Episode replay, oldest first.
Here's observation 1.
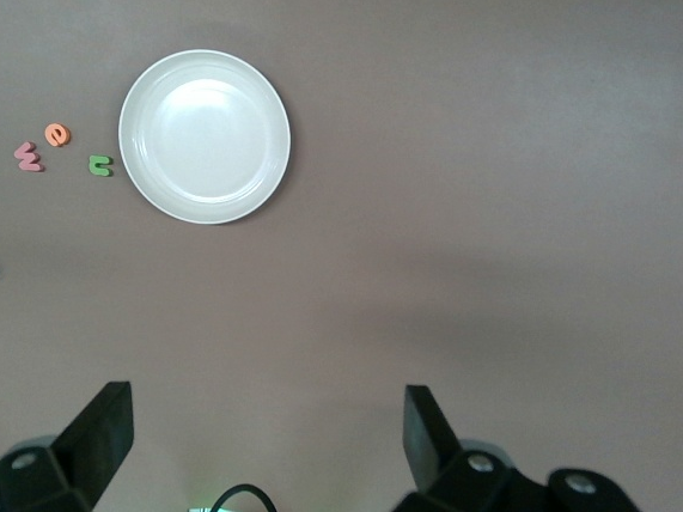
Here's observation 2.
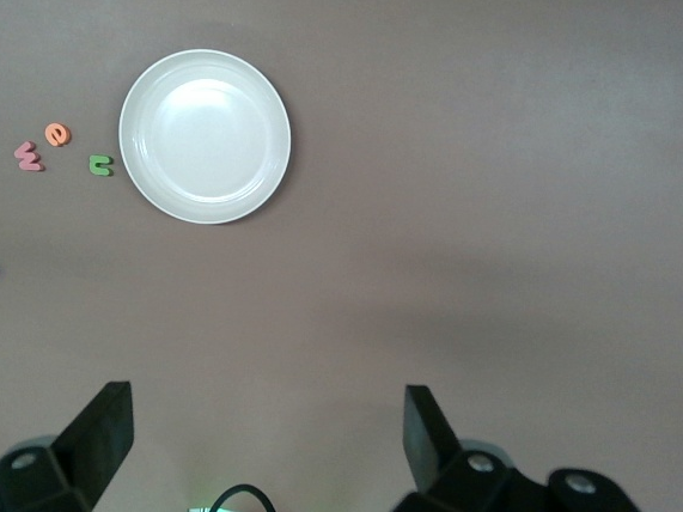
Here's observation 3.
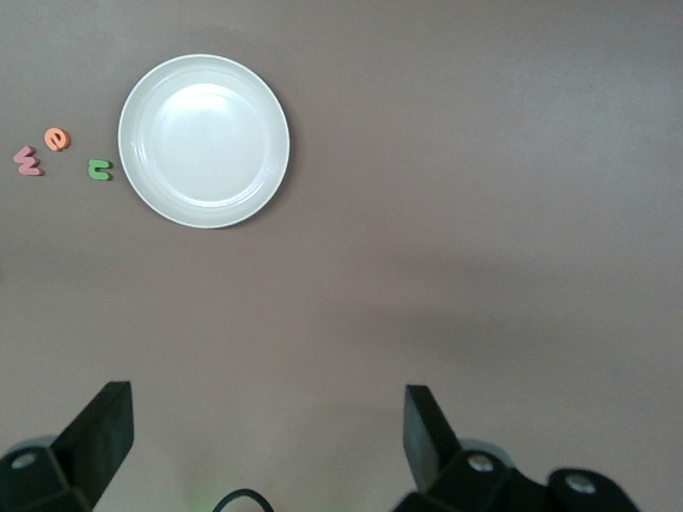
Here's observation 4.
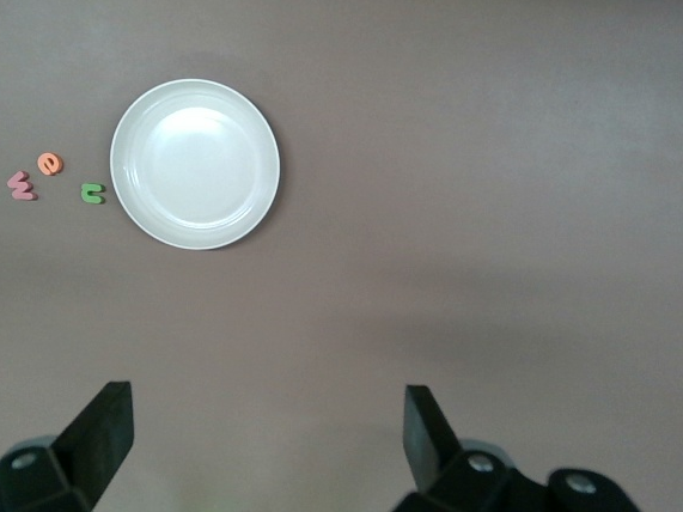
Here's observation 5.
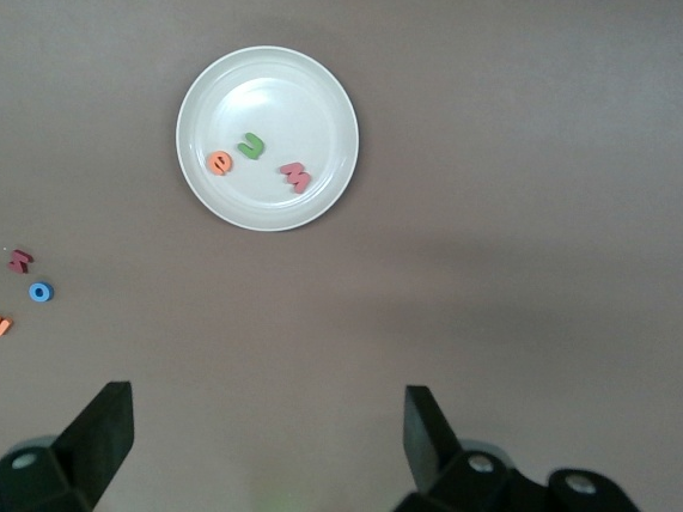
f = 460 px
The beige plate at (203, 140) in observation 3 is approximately 19.9 centimetres in width.
